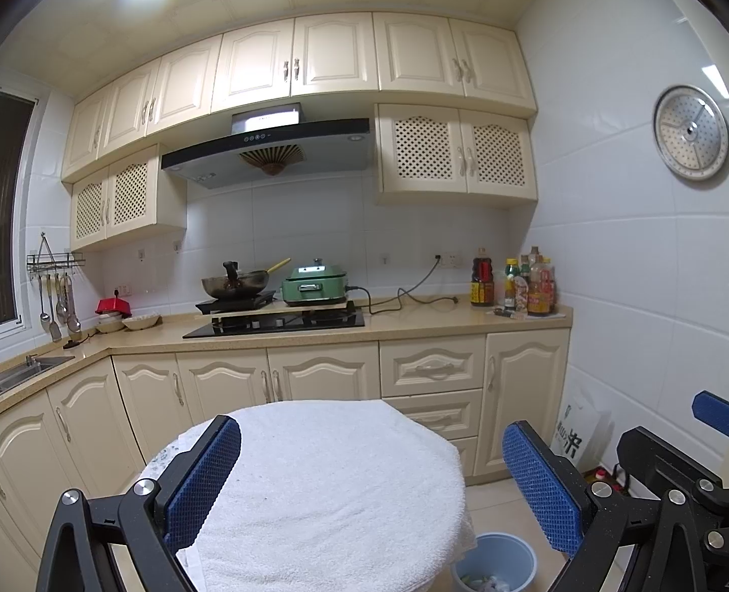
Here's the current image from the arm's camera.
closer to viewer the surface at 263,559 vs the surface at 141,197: the surface at 263,559
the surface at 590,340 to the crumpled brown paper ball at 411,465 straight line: can't see any crumpled brown paper ball
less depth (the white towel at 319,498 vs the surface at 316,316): the white towel at 319,498
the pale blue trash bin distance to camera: 68.6 cm
